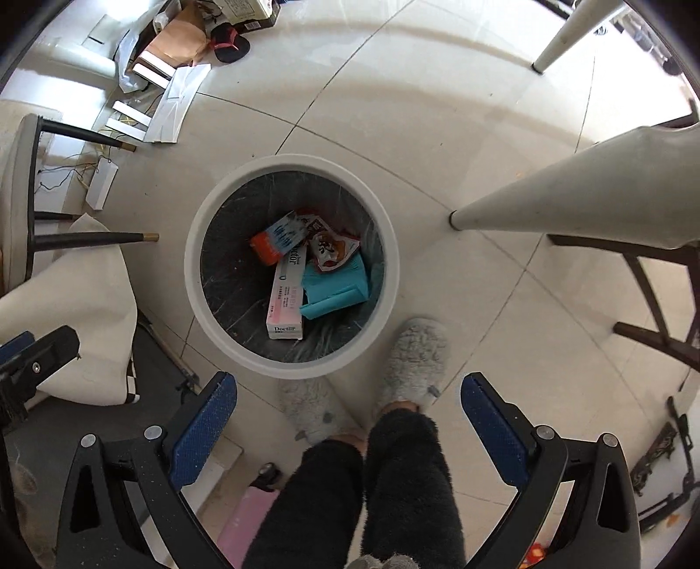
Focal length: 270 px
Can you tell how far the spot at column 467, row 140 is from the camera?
Approx. 46.7 cm.
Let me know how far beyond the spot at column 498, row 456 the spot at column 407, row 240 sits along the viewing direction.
Approx. 46.1 cm.
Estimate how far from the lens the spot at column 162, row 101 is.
Approx. 48.0 cm.
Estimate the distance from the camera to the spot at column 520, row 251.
Approx. 50.2 cm.
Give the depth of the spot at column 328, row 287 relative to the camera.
Approx. 37.4 cm.
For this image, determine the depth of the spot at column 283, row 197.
Approx. 38.0 cm.
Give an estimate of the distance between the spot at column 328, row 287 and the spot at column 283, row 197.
Approx. 15.3 cm.
